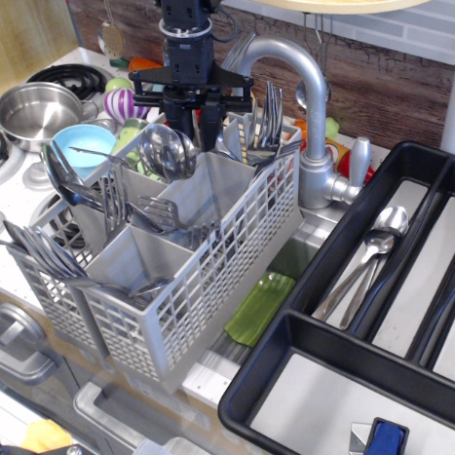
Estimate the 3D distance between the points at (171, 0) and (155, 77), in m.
0.07
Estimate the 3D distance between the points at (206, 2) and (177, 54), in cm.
4.7
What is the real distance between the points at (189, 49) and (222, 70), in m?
0.04
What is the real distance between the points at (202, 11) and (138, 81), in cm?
8.7
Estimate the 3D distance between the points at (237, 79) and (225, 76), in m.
0.01
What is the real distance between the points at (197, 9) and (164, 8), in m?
0.03
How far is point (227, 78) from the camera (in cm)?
50.0
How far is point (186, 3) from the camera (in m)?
0.45
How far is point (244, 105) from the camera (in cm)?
51.2
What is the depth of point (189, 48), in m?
0.47
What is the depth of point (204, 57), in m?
0.48
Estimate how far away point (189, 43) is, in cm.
46.7
